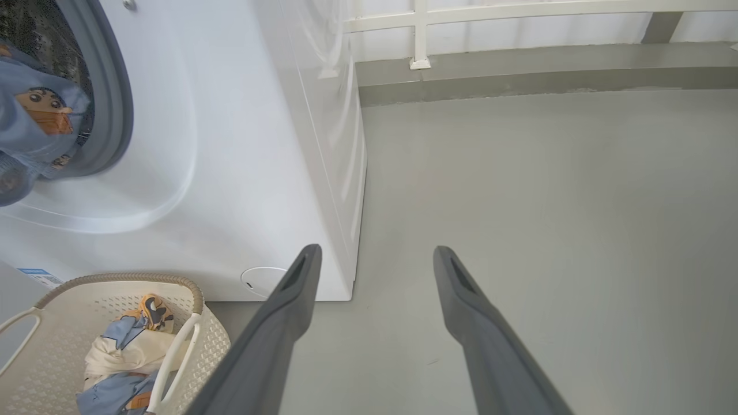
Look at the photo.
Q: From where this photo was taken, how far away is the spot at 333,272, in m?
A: 0.411 m
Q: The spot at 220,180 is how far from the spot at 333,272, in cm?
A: 19.9 cm
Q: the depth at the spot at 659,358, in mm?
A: 376 mm
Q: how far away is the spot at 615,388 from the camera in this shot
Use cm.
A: 36.2 cm
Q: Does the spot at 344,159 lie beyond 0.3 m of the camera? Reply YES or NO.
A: YES
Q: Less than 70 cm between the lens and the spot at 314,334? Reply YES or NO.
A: YES
